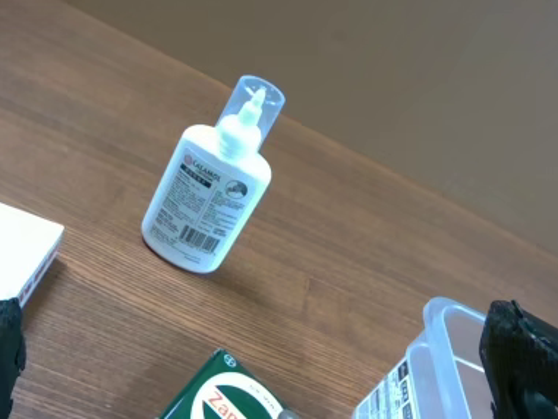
### After going 5cm forward, am I still short of the green packet?
yes

### In the gripper's frame, what is the left/right and up/down move toward the green packet? Tell me briefly.
Adjust 2cm to the left and 14cm down.

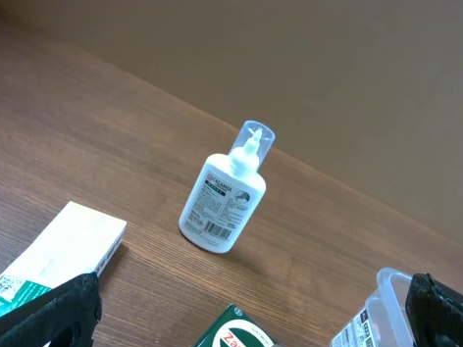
### After going 5cm forward, am I still short of the green packet?
yes

### In the gripper's frame, what is the left/right and up/down move toward the green packet? Tell me briefly.
Adjust 2cm to the left and 14cm down.

